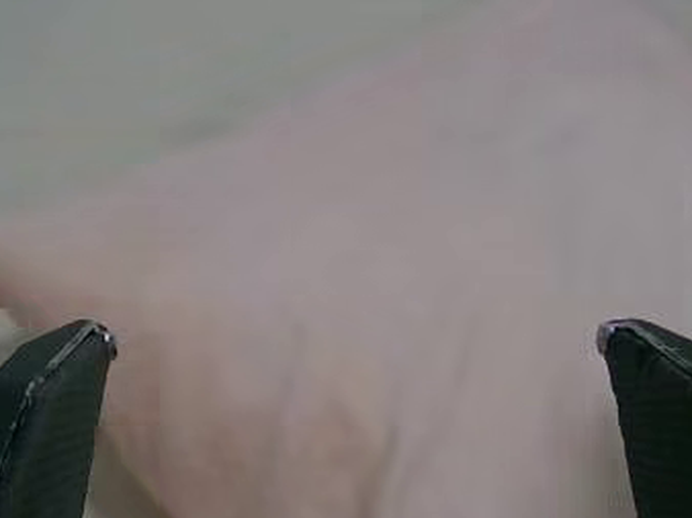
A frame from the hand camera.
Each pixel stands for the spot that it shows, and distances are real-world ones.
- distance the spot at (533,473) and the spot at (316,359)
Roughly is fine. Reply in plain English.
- They're about 3 inches apart.
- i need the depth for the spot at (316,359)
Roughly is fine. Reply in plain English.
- Somewhere near 12 inches.
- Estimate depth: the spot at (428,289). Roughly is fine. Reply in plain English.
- It's 13 inches away.
